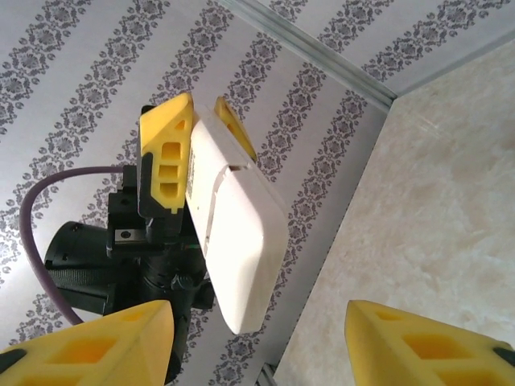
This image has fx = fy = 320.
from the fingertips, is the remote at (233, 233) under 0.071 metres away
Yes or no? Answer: yes
